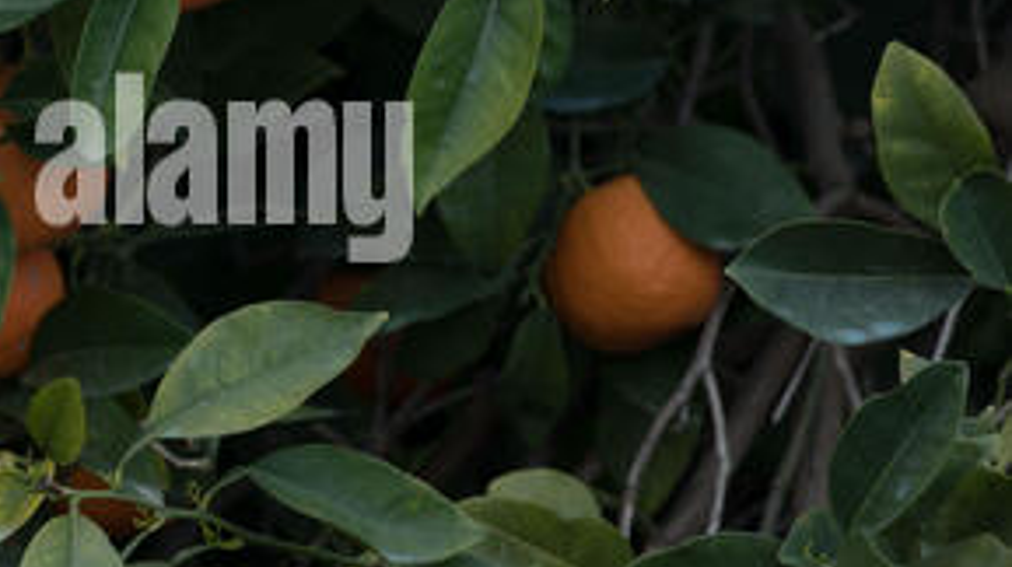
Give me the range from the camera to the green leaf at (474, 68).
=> I'd estimate 1095 mm.
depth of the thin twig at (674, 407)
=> About 1255 mm from the camera.
